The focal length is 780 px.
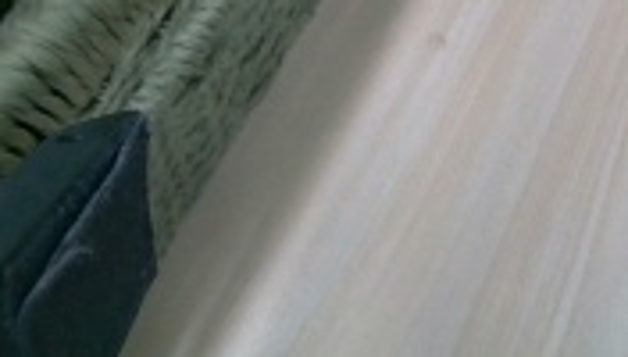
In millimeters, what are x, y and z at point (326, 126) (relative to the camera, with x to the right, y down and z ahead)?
(4, -15, 225)

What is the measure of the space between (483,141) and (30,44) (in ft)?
0.53

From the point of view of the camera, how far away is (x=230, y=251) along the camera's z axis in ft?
0.69

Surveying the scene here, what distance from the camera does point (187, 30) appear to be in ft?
0.47

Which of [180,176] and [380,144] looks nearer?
[180,176]

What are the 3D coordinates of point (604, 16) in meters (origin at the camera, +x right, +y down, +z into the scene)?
(0.097, -0.054, 0.249)

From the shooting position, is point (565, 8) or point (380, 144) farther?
point (565, 8)

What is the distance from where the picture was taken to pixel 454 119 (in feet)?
0.76

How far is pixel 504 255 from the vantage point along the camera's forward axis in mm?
220

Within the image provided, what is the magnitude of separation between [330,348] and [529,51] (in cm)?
11.2

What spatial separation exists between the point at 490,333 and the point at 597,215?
50mm

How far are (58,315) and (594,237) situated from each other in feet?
0.61

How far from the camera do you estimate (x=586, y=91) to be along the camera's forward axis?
240mm

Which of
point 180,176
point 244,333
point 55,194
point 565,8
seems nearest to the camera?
point 55,194

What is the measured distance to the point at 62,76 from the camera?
0.317ft

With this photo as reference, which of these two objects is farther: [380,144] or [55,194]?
[380,144]

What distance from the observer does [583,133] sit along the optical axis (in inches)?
9.25

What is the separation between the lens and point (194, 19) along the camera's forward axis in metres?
0.14

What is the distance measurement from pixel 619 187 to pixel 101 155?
7.33 inches

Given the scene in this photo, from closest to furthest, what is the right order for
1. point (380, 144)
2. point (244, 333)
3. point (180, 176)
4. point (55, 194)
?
point (55, 194) → point (180, 176) → point (244, 333) → point (380, 144)

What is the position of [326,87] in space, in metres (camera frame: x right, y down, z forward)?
(0.004, -0.027, 0.229)

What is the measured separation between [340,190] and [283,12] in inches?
2.12

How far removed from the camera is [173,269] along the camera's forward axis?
0.21 metres
